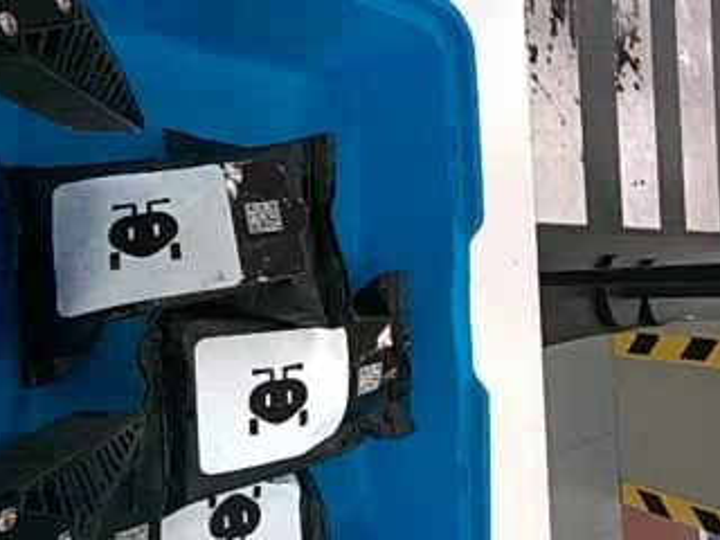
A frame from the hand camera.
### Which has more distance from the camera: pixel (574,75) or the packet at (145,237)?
pixel (574,75)

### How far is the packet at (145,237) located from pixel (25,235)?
about 4.5 centimetres

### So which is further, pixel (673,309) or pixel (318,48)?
pixel (673,309)

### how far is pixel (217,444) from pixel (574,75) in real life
about 222.7 centimetres

